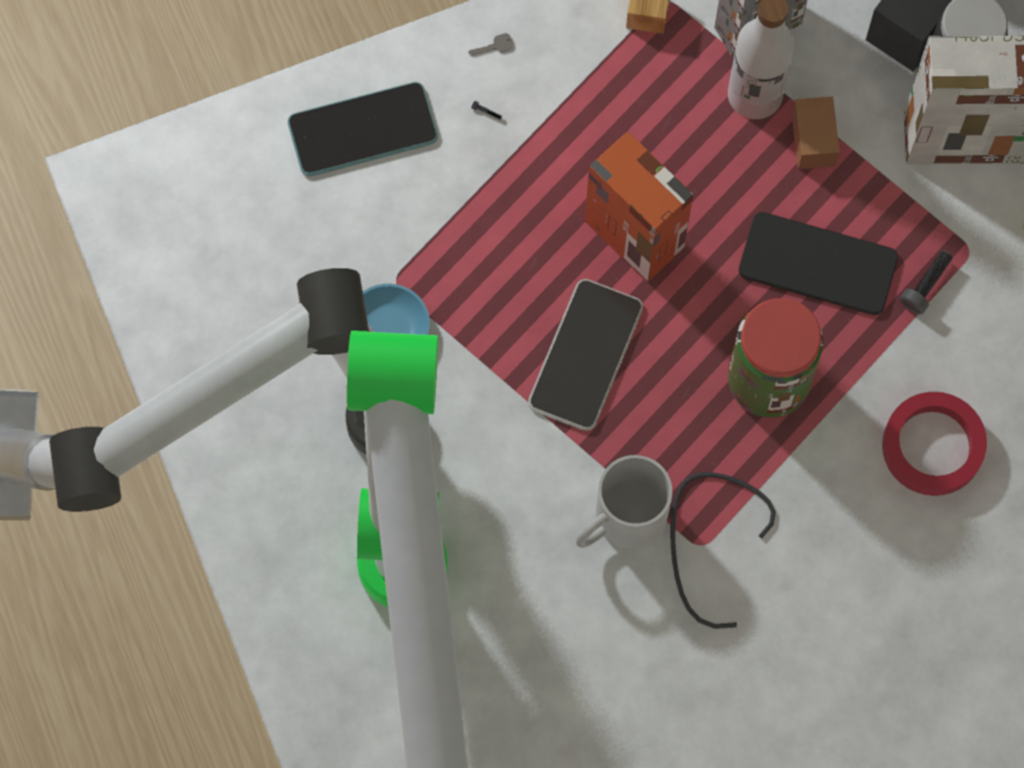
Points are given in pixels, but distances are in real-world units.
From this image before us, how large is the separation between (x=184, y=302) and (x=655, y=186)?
20.76 inches

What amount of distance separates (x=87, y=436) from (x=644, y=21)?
2.807 ft

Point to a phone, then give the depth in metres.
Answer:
(585, 355), 3.411 metres

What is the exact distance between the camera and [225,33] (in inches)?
177.62

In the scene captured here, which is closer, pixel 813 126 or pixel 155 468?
pixel 813 126

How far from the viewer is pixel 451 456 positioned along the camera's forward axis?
3386mm

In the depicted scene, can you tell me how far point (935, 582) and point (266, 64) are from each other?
153.5 centimetres

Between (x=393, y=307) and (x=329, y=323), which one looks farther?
(x=393, y=307)

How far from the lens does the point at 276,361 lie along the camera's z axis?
2999mm

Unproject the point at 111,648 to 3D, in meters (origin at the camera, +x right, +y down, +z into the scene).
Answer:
(-0.529, 0.349, 4.255)

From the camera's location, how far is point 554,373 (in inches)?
134.05

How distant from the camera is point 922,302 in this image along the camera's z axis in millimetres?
3410

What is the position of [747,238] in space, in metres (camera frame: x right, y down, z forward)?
(0.252, -0.156, 3.452)

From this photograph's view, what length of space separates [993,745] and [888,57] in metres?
0.765

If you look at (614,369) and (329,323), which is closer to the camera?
(329,323)

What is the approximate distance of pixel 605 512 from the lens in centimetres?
327.6

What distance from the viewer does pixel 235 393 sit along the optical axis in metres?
3.006

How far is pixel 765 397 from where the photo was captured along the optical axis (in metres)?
3.329
